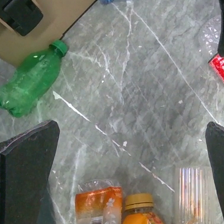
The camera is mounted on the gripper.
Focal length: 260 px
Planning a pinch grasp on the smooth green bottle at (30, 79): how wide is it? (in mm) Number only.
64
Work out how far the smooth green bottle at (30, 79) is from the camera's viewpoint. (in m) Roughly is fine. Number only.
0.44
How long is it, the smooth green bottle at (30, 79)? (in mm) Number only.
158
